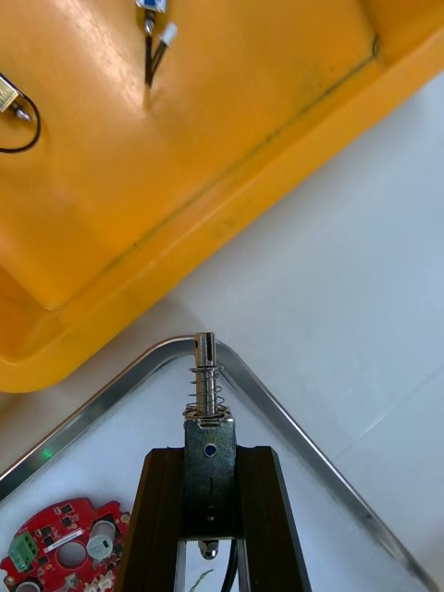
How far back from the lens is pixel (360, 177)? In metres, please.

Somewhere near 0.247 metres.

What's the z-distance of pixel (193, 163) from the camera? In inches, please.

The camera is 8.6 inches from pixel (193, 163).

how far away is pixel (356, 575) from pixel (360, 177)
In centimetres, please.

Roughly 33.0 centimetres in a straight line.

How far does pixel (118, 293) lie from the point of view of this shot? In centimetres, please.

Close to 16.0 centimetres.

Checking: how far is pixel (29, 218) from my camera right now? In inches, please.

Maybe 8.1 inches.

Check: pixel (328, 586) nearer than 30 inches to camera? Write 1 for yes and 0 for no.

1

